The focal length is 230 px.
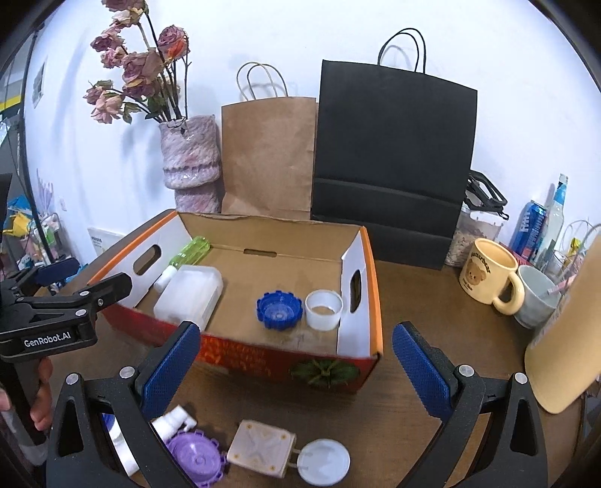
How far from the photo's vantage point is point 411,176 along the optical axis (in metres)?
0.306

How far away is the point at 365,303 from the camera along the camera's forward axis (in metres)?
0.216

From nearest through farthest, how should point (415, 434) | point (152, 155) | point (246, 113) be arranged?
point (415, 434) < point (246, 113) < point (152, 155)

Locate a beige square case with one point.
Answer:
(261, 452)

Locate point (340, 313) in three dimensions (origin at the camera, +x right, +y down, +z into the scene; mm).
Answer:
(47, 65, 246)

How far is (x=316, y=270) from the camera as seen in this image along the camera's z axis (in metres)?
0.350

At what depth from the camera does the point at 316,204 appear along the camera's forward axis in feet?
1.212

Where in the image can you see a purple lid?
(195, 460)

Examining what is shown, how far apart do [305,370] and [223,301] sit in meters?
0.160

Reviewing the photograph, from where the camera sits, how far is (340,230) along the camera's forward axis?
0.338 meters

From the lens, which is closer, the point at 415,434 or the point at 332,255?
the point at 415,434

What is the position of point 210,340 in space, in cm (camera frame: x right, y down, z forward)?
(-7.0, 6.9, 16.7)

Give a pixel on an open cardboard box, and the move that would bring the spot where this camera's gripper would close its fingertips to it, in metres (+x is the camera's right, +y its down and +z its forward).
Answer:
[369,278], offset (0.075, -0.011, 0.104)

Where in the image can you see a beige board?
(563, 338)

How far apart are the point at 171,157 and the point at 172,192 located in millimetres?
225

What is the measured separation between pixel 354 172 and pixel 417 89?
0.170 meters

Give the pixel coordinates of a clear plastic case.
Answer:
[189,295]

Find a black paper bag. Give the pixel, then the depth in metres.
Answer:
(392, 158), 0.302 metres

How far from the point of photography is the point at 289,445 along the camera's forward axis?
0.397ft

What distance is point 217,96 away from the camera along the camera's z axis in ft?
1.326

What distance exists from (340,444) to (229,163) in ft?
1.593

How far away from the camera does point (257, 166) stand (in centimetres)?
40.9

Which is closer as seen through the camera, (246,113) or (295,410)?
(295,410)
